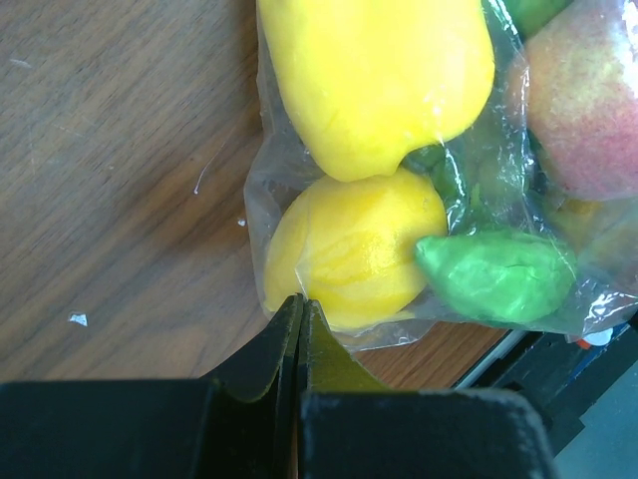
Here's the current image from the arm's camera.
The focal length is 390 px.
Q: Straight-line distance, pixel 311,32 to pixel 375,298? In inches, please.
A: about 3.7 inches
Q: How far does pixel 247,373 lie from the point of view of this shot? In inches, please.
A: about 3.1 inches
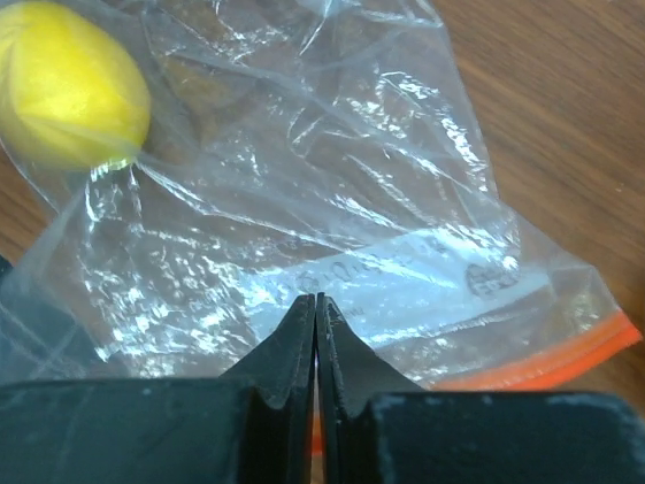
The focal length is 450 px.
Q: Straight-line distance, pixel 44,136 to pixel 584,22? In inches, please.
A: about 11.0 inches
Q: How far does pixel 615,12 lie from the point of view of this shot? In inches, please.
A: about 9.8 inches
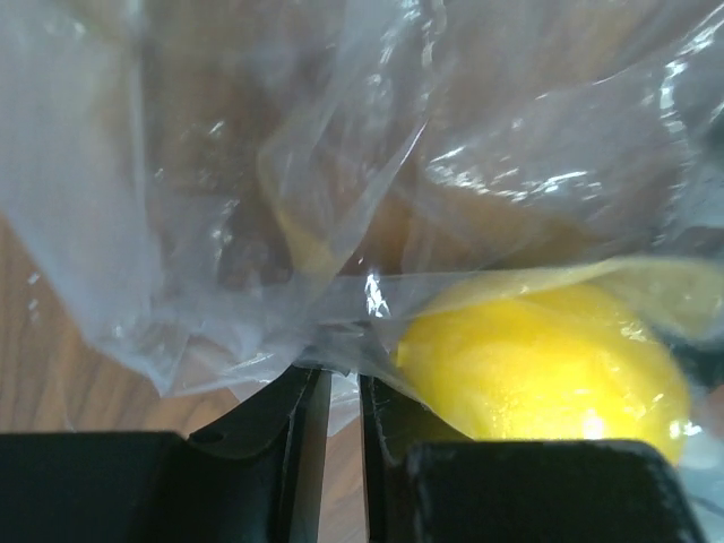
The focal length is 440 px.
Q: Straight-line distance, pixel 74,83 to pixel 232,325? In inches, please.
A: about 2.8 inches
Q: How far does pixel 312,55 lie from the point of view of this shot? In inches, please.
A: about 3.4 inches
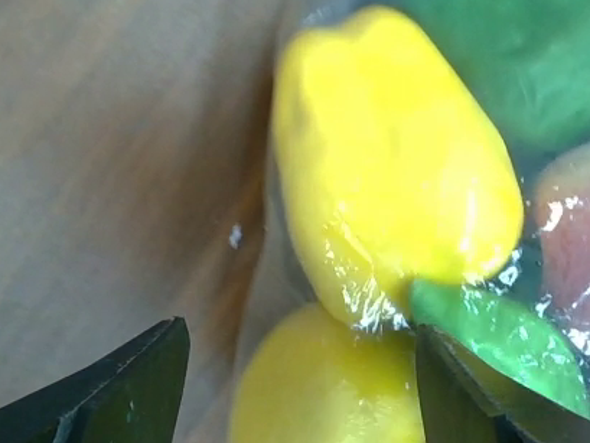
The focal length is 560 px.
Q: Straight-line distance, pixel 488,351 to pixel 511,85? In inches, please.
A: about 3.3 inches
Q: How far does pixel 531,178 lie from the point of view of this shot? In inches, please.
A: about 6.8 inches
